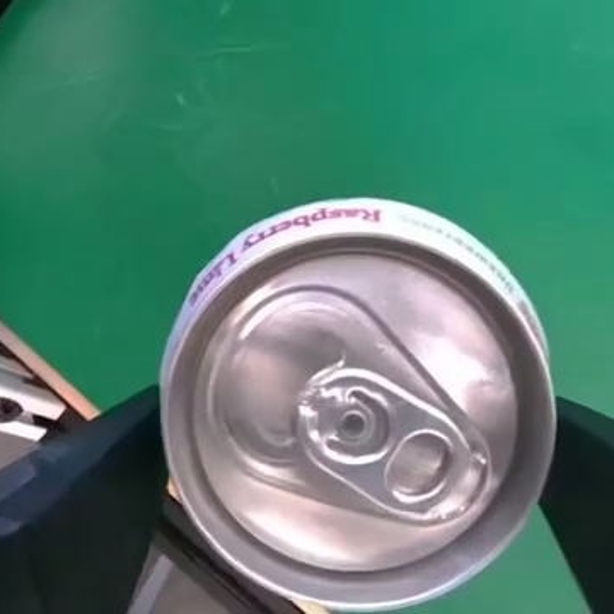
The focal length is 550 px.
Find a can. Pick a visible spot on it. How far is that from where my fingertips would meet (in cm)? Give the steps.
Where the fingertips would meet: at (347, 409), depth ≈ 11.0 cm
Can: at (357, 386), depth ≈ 8.7 cm
Ahead = object depth - fingertip depth = 8.7 - 11.0 = -2.3 cm
Right of the fingertips ≈ -0.1 cm
Down from the fingertips ≈ -0.7 cm
Total distance = sqrt(ahead^2 + right^2 + down^2) = sqrt((-2.3)^2 + (-0.1)^2 + (-0.7)^2) = 2.4 cm
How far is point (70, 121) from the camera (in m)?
0.207
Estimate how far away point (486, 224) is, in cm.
19.1
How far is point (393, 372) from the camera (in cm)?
8.8
